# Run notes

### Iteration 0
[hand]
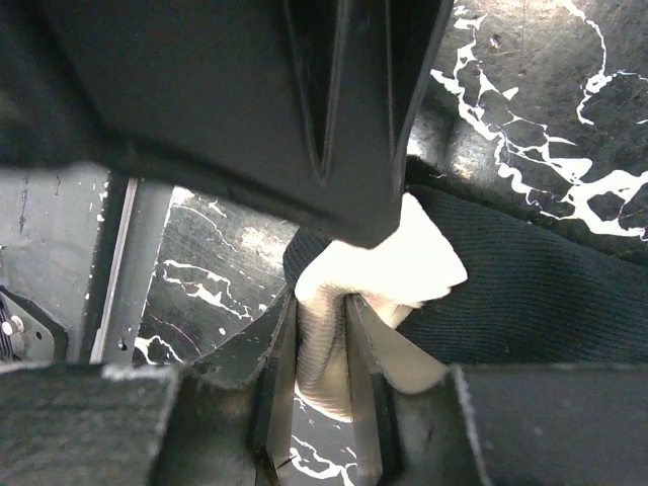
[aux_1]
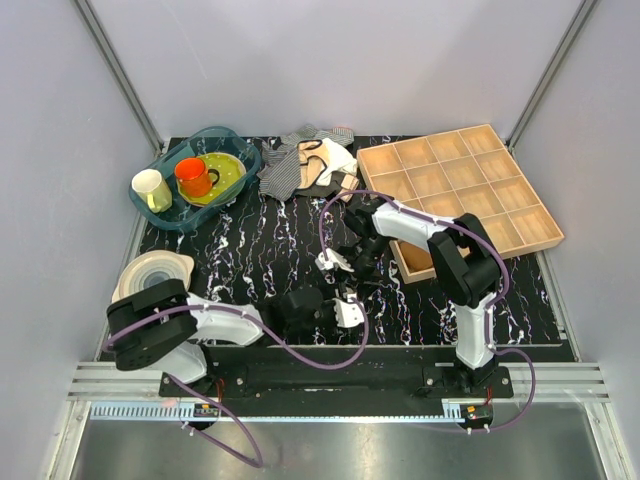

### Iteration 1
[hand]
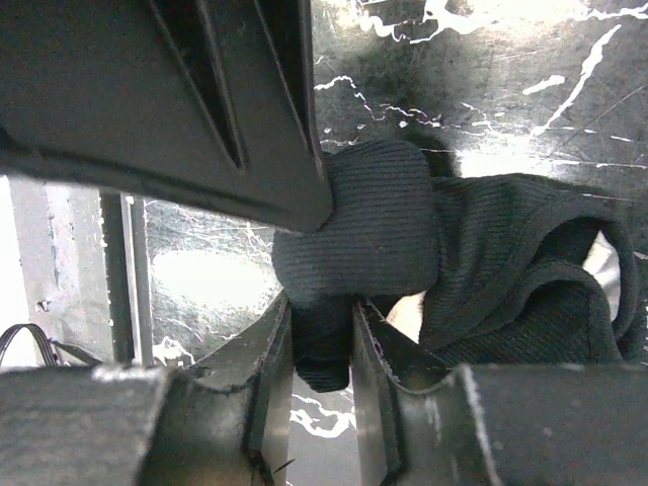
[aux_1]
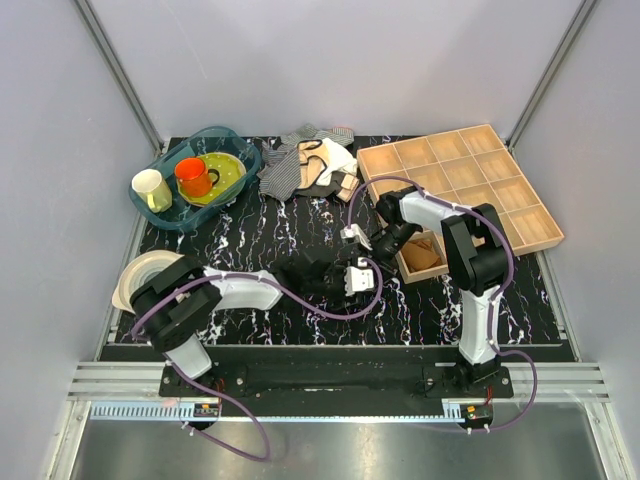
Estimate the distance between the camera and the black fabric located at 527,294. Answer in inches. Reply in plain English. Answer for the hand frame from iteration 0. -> 5.2 inches or so.
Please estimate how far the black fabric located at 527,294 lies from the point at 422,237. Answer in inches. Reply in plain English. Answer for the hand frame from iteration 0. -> Looks like 1.6 inches.
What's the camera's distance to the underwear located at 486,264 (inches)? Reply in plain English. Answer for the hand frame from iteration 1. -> 5.0 inches.
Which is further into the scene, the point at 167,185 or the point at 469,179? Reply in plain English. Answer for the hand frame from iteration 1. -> The point at 469,179 is farther.
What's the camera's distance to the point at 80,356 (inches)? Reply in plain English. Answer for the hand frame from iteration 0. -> Its depth is about 10.7 inches.
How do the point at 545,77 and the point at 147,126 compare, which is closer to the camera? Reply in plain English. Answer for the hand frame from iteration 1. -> Going with the point at 147,126.
